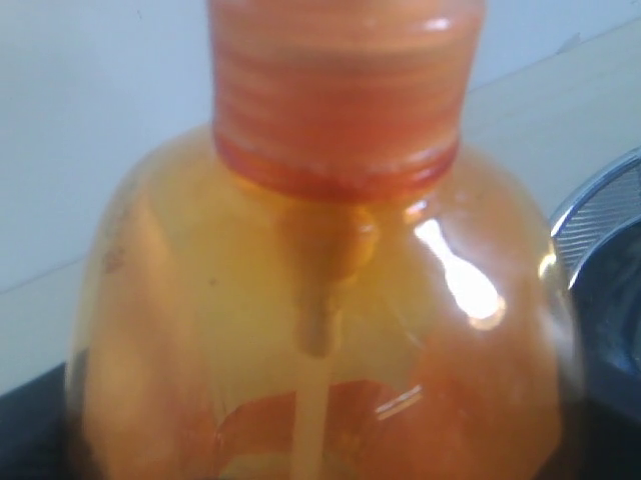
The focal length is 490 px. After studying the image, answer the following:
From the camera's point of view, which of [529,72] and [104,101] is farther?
[529,72]

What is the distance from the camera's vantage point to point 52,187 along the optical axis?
290 millimetres

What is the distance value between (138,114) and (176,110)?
2.1cm

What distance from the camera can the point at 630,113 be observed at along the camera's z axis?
13.47 inches

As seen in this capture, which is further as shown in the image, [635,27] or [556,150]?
[635,27]

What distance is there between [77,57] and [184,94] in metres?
0.055

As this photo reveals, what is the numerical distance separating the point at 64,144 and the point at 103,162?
0.073 feet

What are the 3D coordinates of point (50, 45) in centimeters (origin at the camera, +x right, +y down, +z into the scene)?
(-13.1, -8.4, 24.4)

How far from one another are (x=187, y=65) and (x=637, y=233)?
227 mm

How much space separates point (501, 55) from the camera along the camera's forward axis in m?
0.413

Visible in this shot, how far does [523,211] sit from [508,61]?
17.0cm

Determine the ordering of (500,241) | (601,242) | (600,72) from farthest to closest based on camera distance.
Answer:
1. (600,72)
2. (500,241)
3. (601,242)

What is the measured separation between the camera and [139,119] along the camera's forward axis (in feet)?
0.919

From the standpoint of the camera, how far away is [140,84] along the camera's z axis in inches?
10.55

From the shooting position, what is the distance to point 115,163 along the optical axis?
0.961 ft

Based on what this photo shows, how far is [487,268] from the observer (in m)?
0.289

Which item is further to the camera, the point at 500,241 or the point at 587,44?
the point at 587,44

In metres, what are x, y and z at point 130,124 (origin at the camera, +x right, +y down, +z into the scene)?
(-0.106, -0.053, 0.281)

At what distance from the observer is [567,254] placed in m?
0.192

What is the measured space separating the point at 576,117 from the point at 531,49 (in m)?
0.088

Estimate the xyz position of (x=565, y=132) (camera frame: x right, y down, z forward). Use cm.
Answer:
(17.4, -6.0, 35.1)

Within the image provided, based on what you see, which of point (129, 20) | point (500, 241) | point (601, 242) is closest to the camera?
point (601, 242)

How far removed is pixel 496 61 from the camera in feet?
1.365
